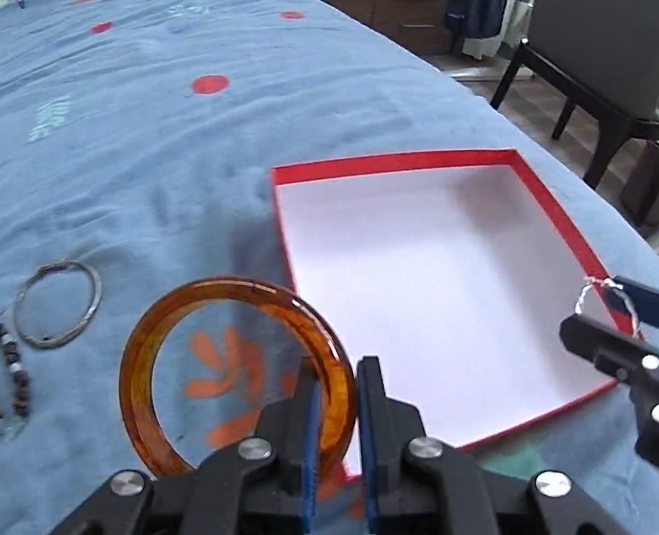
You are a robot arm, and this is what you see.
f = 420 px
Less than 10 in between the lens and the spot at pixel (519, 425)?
Yes
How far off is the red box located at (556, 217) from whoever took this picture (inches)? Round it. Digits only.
11
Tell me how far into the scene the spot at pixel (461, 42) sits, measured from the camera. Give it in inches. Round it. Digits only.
67
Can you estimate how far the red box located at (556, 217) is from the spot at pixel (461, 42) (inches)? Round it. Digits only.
72
